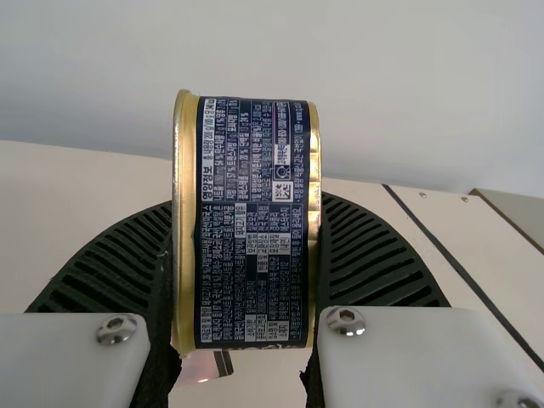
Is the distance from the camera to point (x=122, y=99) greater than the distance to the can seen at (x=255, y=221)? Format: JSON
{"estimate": true}
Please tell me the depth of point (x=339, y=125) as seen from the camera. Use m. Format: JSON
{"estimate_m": 0.547}
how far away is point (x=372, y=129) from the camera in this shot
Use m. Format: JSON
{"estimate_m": 0.572}
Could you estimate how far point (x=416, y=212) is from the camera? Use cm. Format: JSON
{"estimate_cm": 55.3}
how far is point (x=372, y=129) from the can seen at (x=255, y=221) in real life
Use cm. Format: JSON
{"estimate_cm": 51.7}
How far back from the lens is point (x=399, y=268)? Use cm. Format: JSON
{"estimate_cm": 9.1}
